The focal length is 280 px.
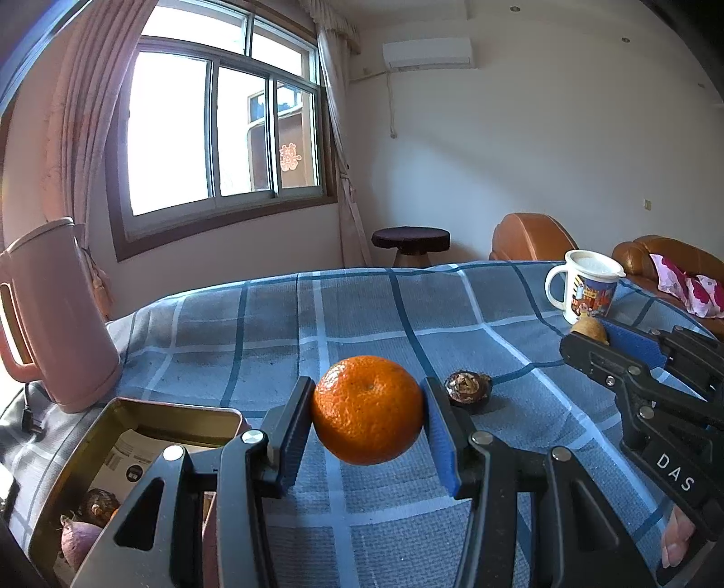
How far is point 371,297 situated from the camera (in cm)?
36.3

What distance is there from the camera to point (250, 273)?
4.849 feet

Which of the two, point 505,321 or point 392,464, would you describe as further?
point 505,321

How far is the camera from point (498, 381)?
0.243m

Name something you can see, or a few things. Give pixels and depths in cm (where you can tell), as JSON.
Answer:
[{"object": "pink kettle", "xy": [54, 312]}, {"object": "gold tin box", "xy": [135, 434]}, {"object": "dark mangosteen", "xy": [468, 391], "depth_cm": 20.9}, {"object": "orange mandarin", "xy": [367, 410], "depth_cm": 9.5}]

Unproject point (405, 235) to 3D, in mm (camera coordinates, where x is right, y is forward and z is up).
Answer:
(313, 2064, 585)

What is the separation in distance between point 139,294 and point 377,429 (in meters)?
1.186

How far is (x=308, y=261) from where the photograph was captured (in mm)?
2032

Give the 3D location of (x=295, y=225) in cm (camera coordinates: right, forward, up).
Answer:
(-47.7, 182.9, 60.3)

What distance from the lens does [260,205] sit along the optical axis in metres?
1.506

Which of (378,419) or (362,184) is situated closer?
(378,419)

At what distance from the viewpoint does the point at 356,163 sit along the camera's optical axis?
2384 millimetres

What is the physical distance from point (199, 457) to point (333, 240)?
7.840 ft

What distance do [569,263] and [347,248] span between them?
2.274 m

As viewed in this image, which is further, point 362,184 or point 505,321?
point 362,184

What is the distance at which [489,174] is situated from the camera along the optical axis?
6.626ft

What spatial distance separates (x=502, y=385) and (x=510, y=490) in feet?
0.689

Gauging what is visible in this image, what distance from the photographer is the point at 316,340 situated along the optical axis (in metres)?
0.316
